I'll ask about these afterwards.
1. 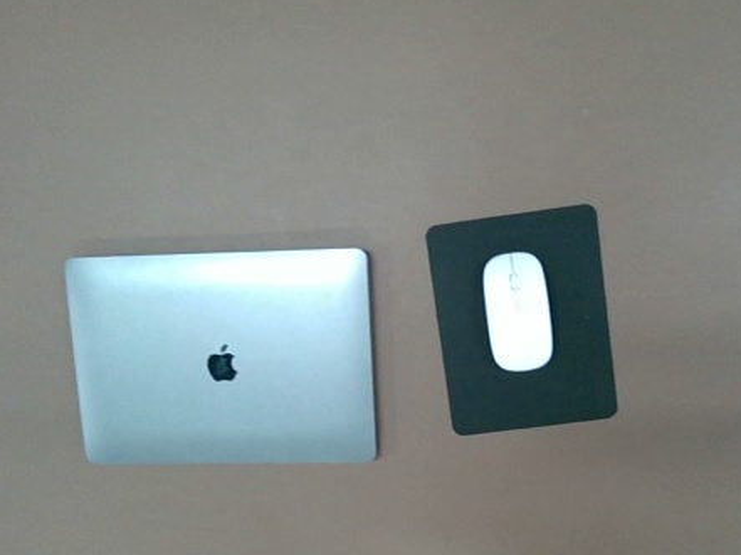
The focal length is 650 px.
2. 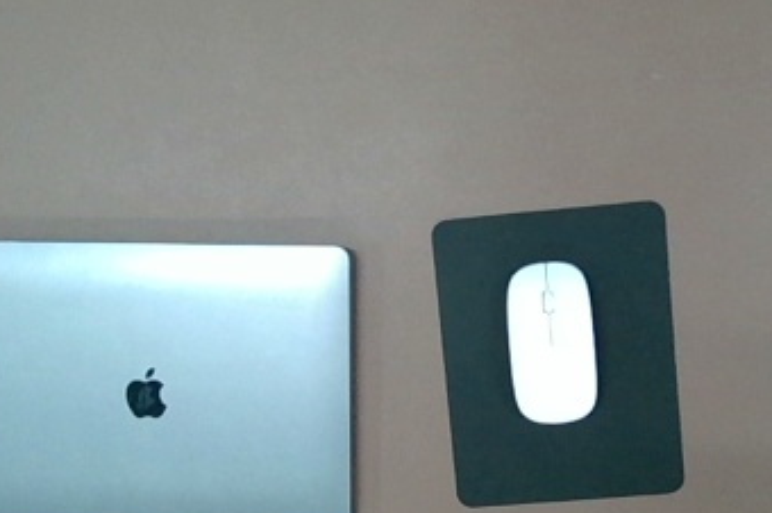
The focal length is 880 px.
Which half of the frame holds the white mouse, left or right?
Right.
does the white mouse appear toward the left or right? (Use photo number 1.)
Right.
